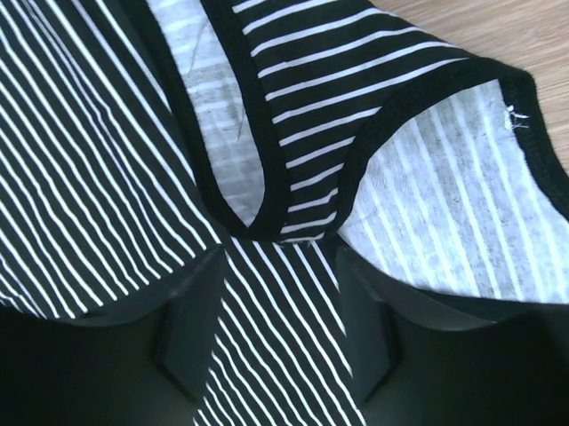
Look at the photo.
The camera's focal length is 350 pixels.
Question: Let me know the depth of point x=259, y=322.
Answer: About 20.8 cm.

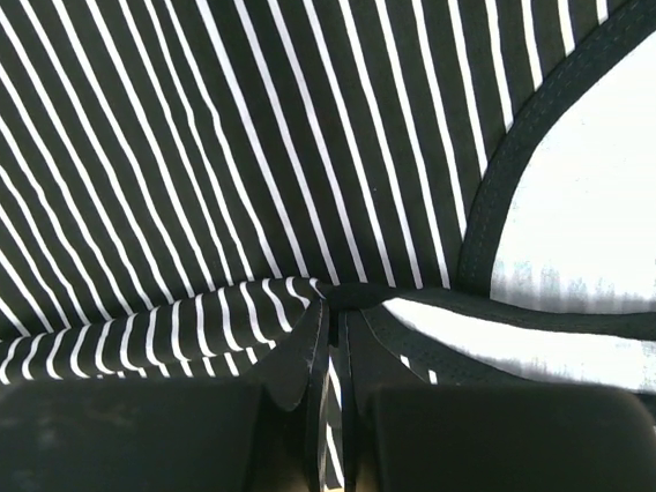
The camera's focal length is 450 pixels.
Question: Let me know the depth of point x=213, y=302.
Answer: About 16.9 cm.

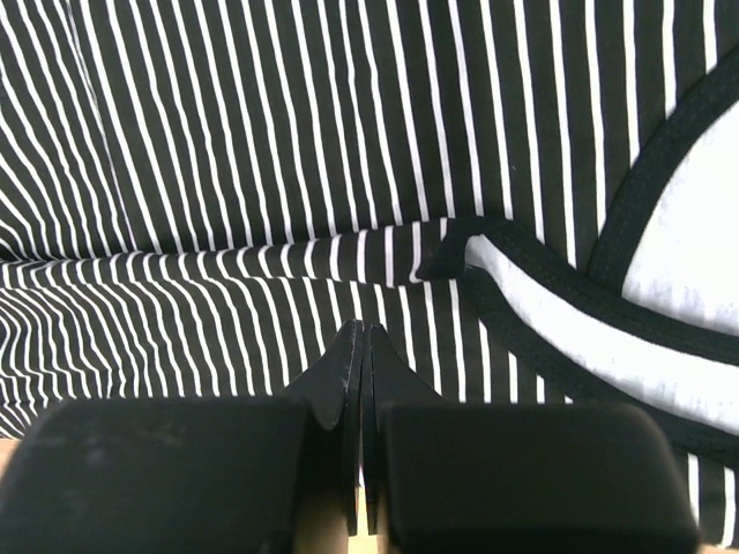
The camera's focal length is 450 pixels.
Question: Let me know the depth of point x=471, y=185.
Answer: About 15.4 cm.

